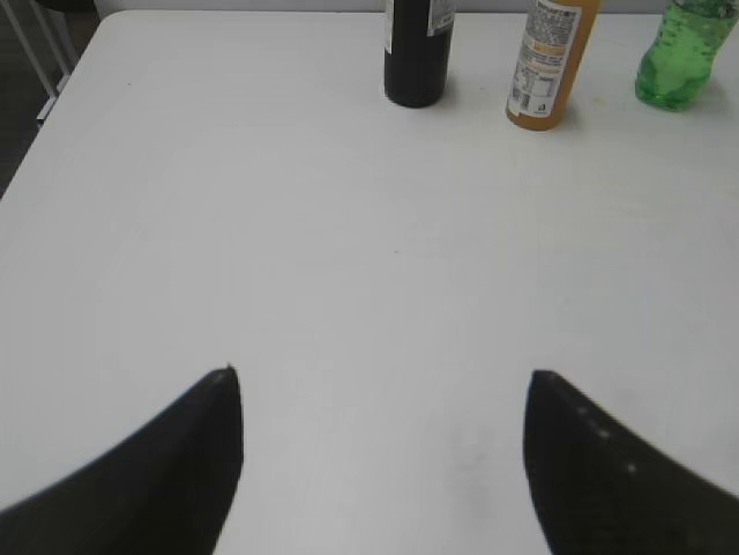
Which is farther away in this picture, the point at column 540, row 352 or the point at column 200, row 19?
the point at column 200, row 19
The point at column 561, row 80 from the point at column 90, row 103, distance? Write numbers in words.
forty-three centimetres
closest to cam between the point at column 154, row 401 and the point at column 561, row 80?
the point at column 154, row 401
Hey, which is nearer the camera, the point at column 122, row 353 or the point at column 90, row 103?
the point at column 122, row 353
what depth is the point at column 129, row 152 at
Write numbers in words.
fifty centimetres
